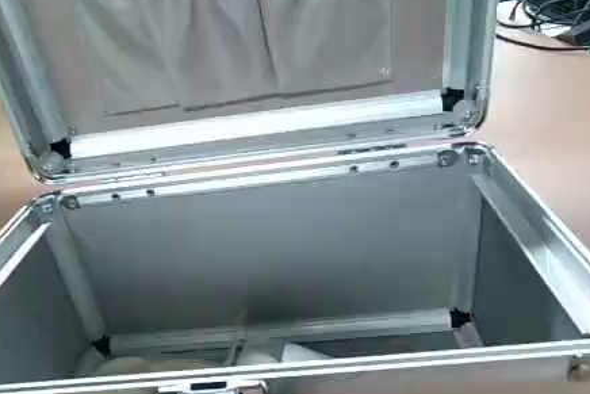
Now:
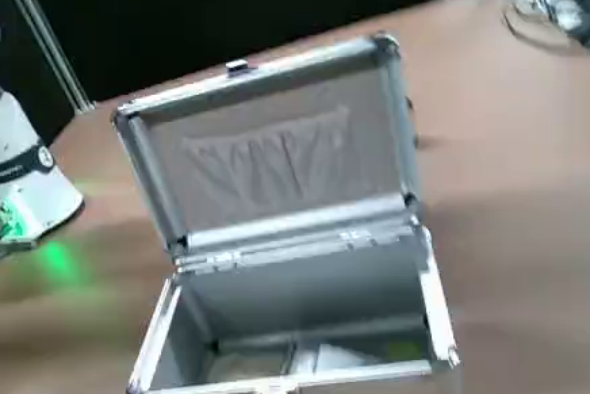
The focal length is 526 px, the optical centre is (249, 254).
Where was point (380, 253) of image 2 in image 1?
[405, 186]
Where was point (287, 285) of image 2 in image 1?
[237, 235]
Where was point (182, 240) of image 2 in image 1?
[59, 146]
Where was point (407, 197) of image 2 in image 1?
[450, 94]
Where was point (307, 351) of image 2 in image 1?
[261, 354]
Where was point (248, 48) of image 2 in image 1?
hidden
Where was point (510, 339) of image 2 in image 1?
out of view
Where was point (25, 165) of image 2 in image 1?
out of view
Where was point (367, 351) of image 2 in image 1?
hidden
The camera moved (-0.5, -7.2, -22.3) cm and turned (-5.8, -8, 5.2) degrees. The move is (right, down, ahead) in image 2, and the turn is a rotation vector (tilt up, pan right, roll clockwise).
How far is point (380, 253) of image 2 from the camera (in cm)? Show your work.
Same point in image 1: (405, 186)
Lens distortion: small
With the camera's turn undone = (405, 186) rotated by (5.8, 8, -5.2) degrees = (483, 107)
Disparity in y = 107 - 253 = -146 px
Pixels from centre = 107 - 254 = -147 px
Depth = (focal length * move down - pixels from centre * move ahead) / disparity = (526 * (-7.2) - (-147) * (-22.3)) / (-146) = (-3787.2 - 3278.1) / (-146) = -7065.3 / (-146) = 48.4 cm
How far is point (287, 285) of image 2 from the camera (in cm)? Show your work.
Same point in image 1: (237, 235)
Lens distortion: small
With the camera's turn undone = (237, 235) rotated by (5.8, 8, -5.2) degrees = (307, 179)
Disparity in y = 179 - 285 = -106 px
Pixels from centre = 179 - 254 = -75 px
Depth = (focal length * move down - pixels from centre * move ahead) / disparity = (526 * (-7.2) - (-75) * (-22.3)) / (-106) = (-3787.2 - 1672.5) / (-106) = -5459.7 / (-106) = 51.5 cm
